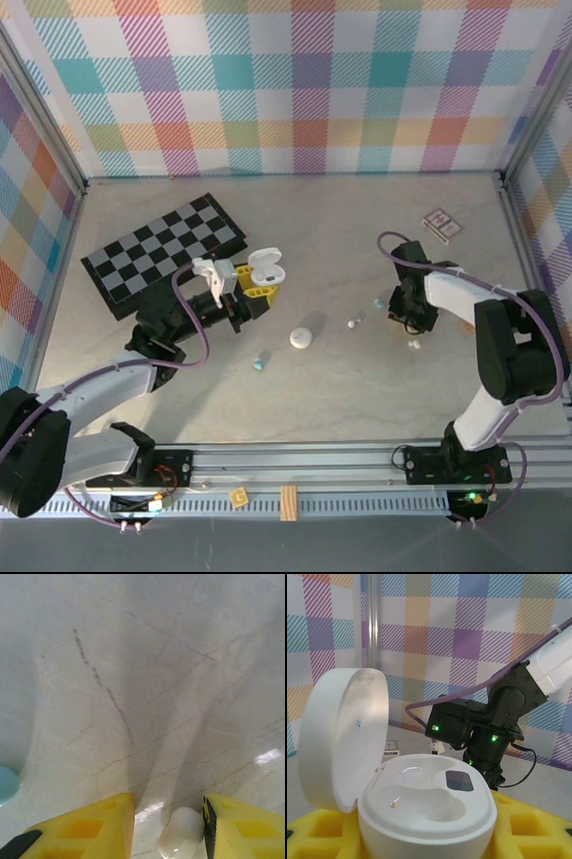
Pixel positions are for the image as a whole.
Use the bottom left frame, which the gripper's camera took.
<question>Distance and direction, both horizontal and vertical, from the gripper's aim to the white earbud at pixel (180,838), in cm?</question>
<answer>right: 0.5 cm, down: 0.5 cm</answer>
